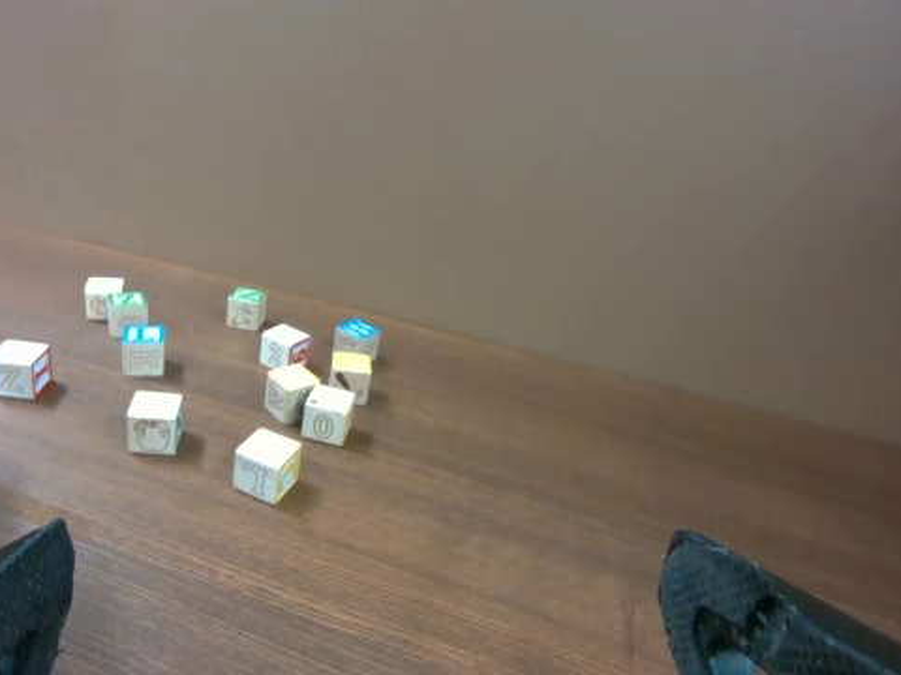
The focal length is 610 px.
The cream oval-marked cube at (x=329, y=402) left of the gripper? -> yes
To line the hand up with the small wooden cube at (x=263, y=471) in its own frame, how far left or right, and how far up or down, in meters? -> 0.063m to the left / 0.150m down
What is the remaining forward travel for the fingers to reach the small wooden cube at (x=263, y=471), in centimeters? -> 22.0cm
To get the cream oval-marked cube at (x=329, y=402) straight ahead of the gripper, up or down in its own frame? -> down
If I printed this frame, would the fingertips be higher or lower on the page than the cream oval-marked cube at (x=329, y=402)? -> lower
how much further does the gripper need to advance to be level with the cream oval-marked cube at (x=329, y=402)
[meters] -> 0.294m
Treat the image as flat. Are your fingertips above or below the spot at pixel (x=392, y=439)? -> below
